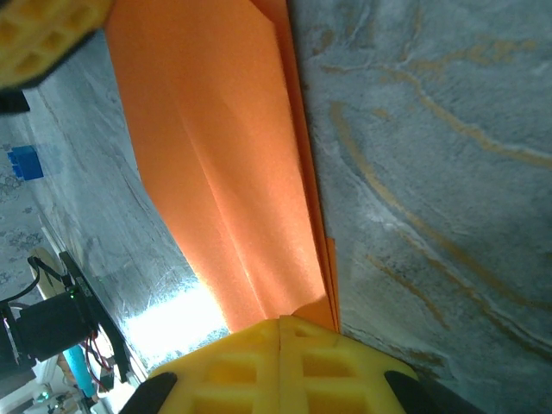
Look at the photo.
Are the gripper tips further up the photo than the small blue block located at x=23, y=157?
no

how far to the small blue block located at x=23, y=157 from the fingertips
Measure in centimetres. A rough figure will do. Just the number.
41

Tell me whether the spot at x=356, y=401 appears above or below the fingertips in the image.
below

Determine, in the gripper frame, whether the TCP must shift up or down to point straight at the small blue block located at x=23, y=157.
down

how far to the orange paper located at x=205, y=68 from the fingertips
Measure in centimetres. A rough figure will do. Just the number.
7

